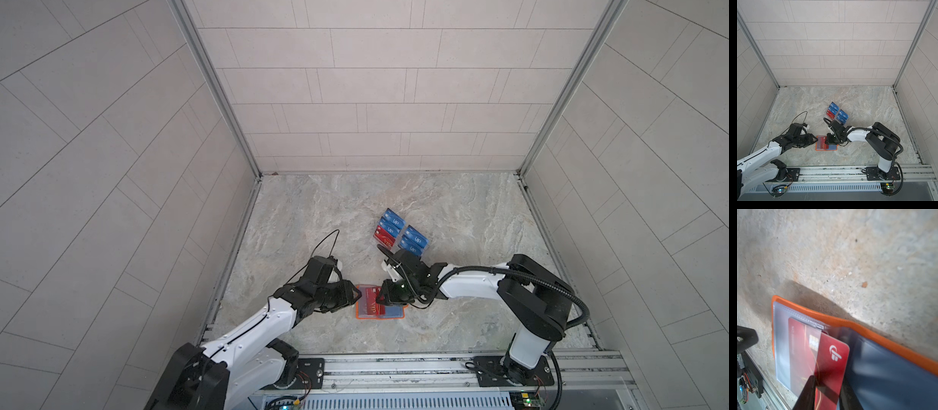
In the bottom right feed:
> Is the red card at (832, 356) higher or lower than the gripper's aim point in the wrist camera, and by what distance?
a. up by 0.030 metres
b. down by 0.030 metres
a. up by 0.030 metres
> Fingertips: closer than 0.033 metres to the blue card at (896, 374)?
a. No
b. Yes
a. No
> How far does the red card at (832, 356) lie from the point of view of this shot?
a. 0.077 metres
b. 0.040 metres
a. 0.077 metres
